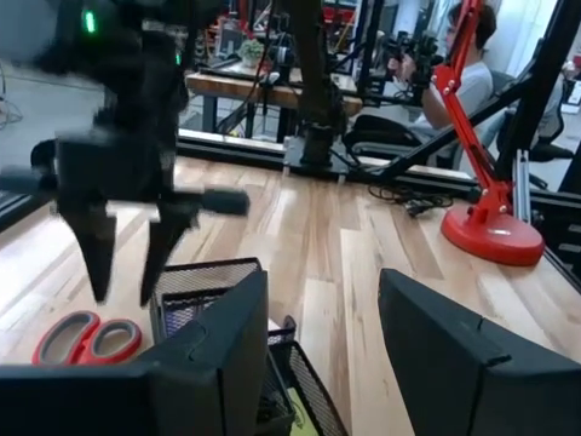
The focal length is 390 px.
* **point (70, 120) depth (from camera) (cm):** 362.1
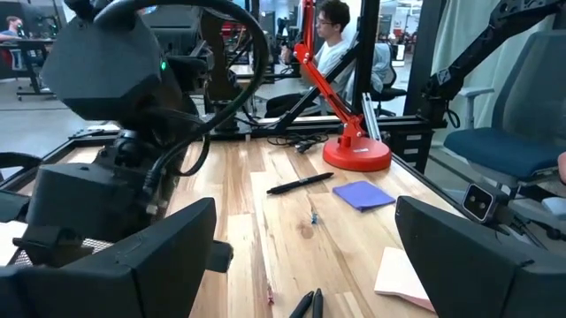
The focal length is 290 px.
* **point (389, 284) depth (from camera) (cm):** 31.9
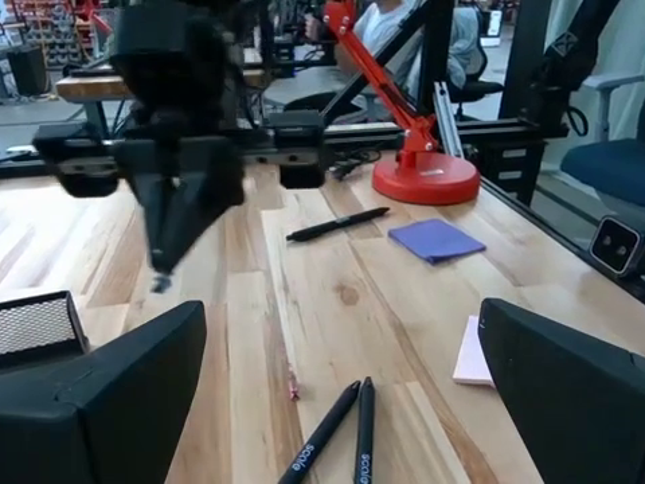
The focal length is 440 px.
* **point (372, 398) depth (from camera) (cm):** 29.5
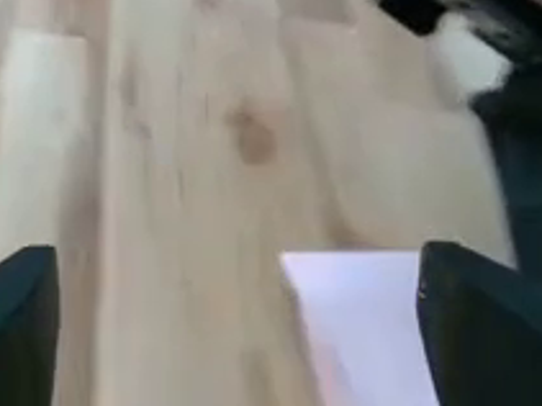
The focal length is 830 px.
* **point (147, 178) depth (from camera) (cm):** 33.0
